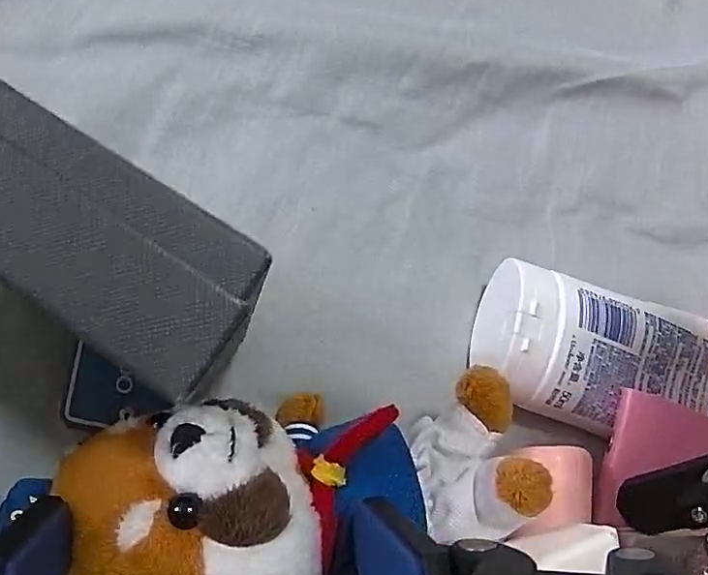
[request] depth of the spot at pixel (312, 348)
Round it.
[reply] 22 cm
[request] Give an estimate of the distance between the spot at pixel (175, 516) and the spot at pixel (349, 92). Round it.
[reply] 16 cm
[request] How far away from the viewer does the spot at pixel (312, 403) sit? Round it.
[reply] 20 cm
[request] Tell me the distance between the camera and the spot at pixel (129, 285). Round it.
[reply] 13 cm
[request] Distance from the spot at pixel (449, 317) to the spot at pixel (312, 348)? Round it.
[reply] 5 cm
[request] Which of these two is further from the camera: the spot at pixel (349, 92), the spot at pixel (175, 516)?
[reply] the spot at pixel (349, 92)
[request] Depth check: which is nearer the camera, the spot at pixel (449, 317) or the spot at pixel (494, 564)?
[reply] the spot at pixel (494, 564)
